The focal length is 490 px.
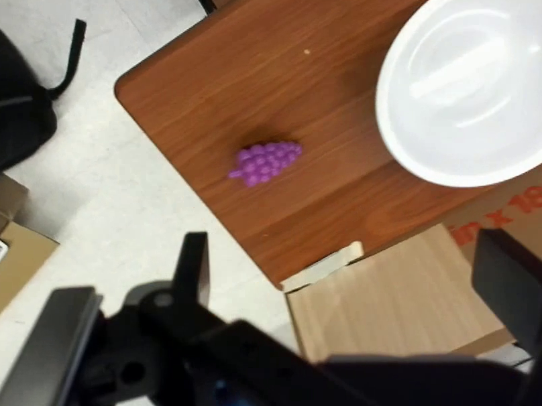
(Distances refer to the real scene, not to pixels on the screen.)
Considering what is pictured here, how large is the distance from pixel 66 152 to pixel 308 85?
96.6cm

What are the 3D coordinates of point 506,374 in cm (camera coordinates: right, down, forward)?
(4.4, 3.2, 9.4)

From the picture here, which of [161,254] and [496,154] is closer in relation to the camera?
[496,154]

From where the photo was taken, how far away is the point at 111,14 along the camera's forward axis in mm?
1115

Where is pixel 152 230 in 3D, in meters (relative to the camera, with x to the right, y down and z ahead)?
(-0.348, 0.079, 1.438)

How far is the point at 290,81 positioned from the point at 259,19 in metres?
0.070

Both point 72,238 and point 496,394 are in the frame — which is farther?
point 72,238

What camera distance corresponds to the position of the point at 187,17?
112.9 centimetres

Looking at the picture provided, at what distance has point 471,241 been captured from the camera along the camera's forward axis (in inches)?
23.19

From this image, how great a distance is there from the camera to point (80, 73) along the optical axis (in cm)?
118.0

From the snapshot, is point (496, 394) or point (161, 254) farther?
point (161, 254)

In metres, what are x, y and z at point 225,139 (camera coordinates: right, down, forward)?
(-0.050, -0.070, 0.536)

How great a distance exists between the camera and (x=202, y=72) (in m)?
0.494

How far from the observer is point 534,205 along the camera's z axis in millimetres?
574

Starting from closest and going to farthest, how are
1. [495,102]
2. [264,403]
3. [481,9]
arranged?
[264,403] < [481,9] < [495,102]

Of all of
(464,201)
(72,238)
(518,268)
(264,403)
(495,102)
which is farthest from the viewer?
(72,238)

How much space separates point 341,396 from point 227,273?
59.89 inches

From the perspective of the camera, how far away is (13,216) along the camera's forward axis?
1.262 meters

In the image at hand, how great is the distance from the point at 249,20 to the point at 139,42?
771 millimetres

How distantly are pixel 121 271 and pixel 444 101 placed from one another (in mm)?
1224

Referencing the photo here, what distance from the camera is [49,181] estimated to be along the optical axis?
132.4 cm

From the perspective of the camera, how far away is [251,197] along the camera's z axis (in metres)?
0.580

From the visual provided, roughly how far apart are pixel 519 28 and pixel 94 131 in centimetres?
105.1
